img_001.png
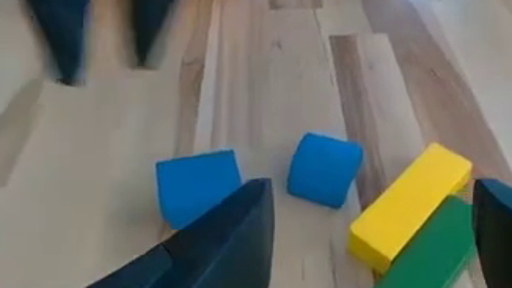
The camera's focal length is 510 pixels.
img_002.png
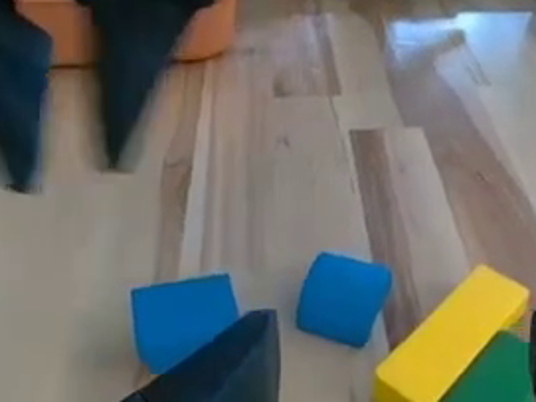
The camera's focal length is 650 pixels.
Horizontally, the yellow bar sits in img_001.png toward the right.
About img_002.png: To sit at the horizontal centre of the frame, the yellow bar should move left.
